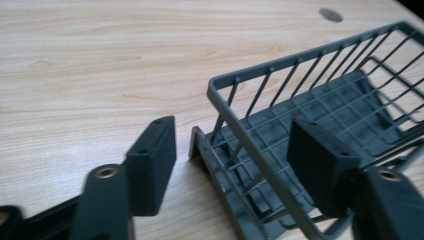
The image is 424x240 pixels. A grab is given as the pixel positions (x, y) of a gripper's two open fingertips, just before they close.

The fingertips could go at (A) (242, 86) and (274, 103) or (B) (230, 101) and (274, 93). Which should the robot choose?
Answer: A

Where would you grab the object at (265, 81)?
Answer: [[243, 85], [270, 112]]

